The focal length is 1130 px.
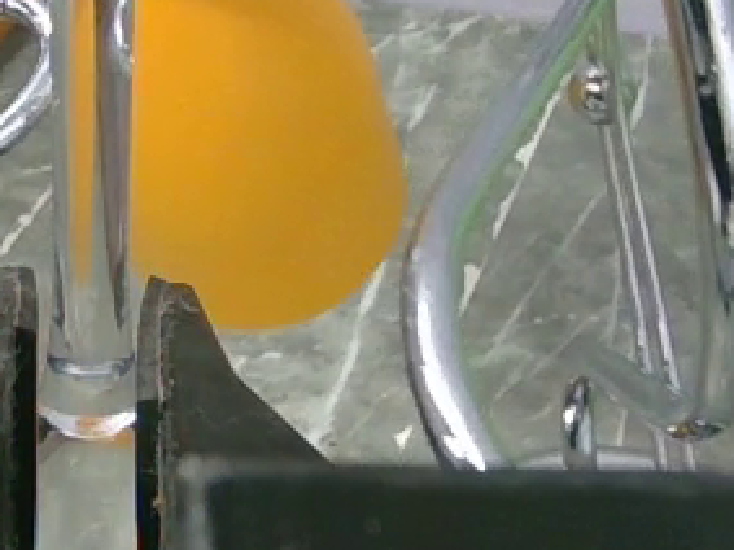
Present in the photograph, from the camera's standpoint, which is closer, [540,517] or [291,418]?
[540,517]

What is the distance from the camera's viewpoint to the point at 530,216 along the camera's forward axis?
0.518 metres

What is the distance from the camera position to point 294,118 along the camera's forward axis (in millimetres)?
244

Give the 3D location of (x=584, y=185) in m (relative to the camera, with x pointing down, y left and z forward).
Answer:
(-0.041, -0.093, 0.524)

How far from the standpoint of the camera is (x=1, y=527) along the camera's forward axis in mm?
86

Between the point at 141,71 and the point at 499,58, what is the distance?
383mm

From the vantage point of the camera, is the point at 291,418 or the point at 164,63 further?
the point at 291,418

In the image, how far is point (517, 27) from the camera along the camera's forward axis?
0.594 meters

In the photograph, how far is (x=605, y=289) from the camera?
0.489m

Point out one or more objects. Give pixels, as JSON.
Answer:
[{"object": "inverted wine glass", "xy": [84, 76]}]

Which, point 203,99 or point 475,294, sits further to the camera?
point 475,294

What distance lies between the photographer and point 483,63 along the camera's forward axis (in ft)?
1.906

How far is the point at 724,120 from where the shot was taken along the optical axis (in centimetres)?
16.3

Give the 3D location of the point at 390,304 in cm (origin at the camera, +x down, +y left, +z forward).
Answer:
(1.2, -0.8, 49.7)

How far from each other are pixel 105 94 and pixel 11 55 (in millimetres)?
568

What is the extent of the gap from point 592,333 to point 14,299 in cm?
36.8

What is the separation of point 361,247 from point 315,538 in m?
0.246

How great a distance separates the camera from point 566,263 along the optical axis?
499mm
